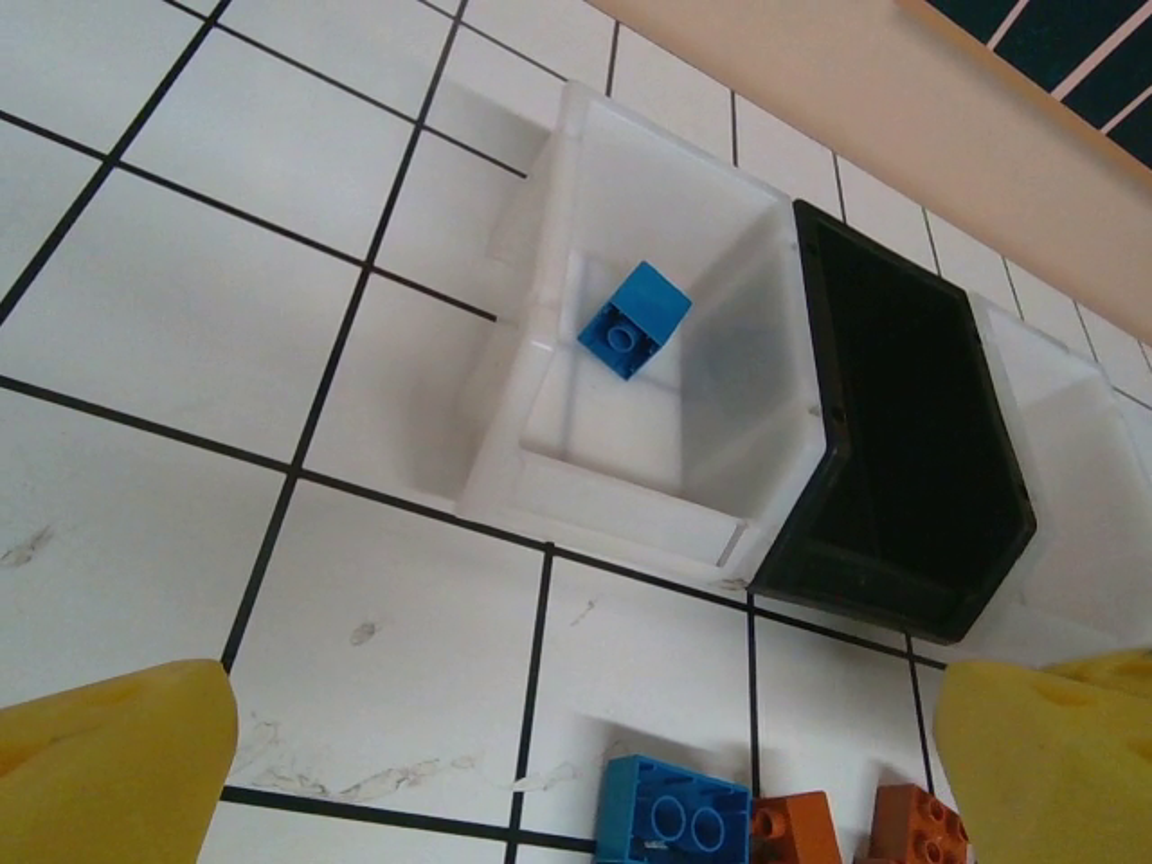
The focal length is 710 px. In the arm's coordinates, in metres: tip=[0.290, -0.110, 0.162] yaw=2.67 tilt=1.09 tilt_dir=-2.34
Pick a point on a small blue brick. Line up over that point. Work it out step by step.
Small blue brick: at (645, 310)
Spot straight below the gripper: (326, 788)
Offset right in the image ≈ 0.096 m
Offset up in the image ≈ 0.195 m
Image right, in the arm's axes = (cos(yaw), sin(yaw)) = (cos(2.67), sin(2.67)) = (-0.891, 0.454)
Image up, in the arm's axes = (-sin(yaw), cos(yaw)) = (-0.454, -0.891)
Move = offset right × image right + offset up × image up = 0.096 × (-0.891, 0.454) + 0.195 × (-0.454, -0.891) = (-0.174, -0.130) m
Target = tip + move = (0.290, -0.110) + (-0.174, -0.130) = (0.116, -0.240) m
Length of the move = √((-0.174)² + (-0.130)²) = 0.217 m
Already lined up (within 0.02 m)? 0.217 ≥ 0.02, so no
